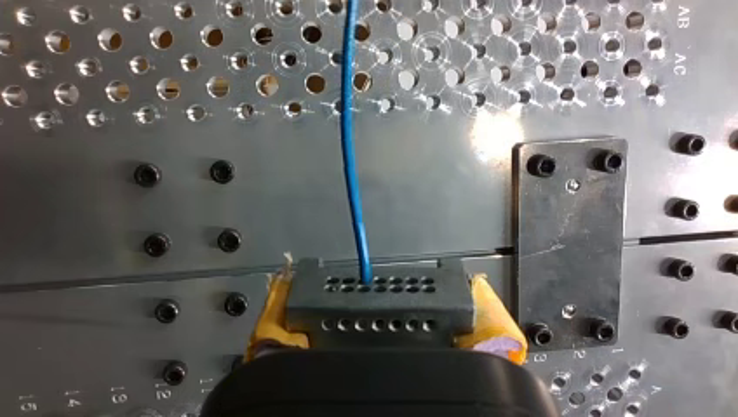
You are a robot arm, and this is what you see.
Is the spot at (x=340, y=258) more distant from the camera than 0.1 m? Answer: yep
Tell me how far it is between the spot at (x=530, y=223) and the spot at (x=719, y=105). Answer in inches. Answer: around 4.1 in
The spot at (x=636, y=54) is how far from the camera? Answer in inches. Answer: around 9.1 in
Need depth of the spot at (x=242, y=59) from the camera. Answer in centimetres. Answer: around 21.7 cm
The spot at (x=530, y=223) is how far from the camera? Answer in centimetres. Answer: around 23.9 cm
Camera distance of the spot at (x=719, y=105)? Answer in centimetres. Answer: around 24.1 cm
